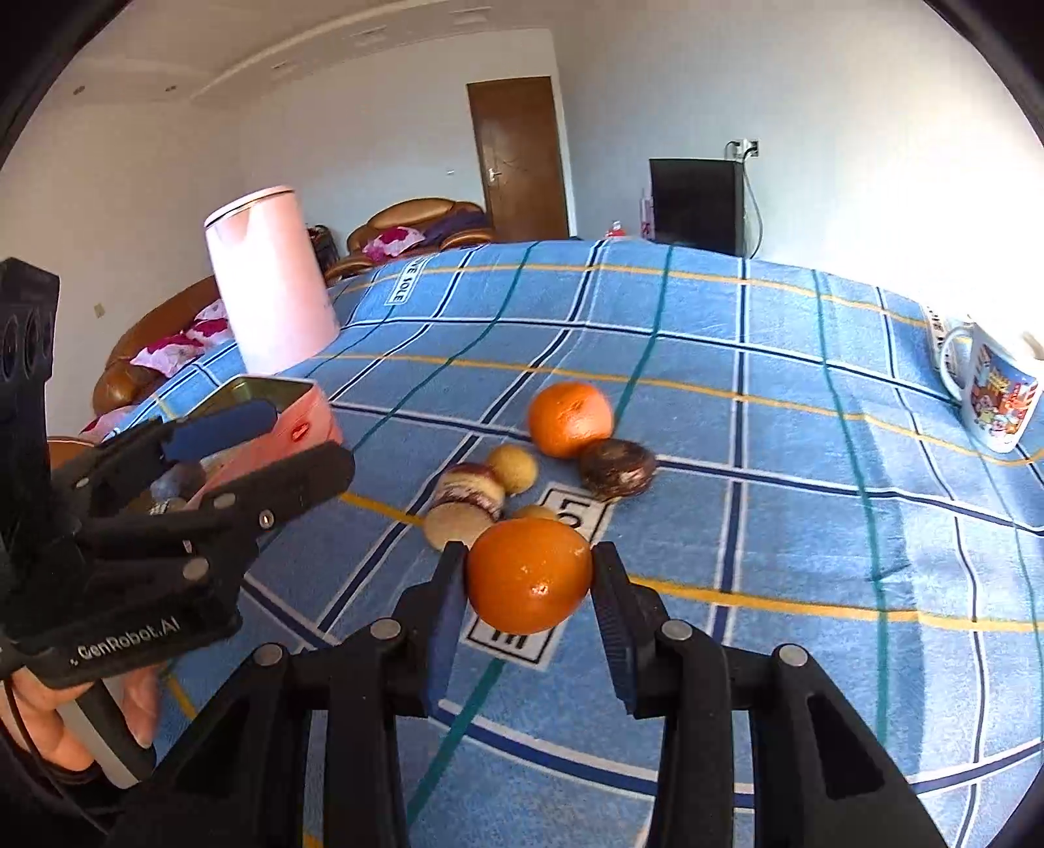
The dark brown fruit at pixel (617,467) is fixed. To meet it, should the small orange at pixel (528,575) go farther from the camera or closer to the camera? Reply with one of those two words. farther
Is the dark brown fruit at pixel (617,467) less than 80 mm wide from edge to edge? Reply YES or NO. YES
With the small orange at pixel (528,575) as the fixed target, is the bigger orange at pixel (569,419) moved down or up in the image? down
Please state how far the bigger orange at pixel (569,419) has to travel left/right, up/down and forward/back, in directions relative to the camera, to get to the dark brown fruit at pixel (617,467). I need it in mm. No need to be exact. 20 right, 23 down and 22 back
